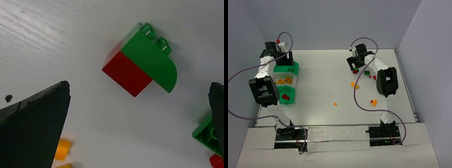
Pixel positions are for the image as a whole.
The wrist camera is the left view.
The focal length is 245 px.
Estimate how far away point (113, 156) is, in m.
0.230
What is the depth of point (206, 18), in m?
0.189
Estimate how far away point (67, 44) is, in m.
0.193
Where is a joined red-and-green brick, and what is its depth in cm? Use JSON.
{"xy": [142, 64], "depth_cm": 16.8}
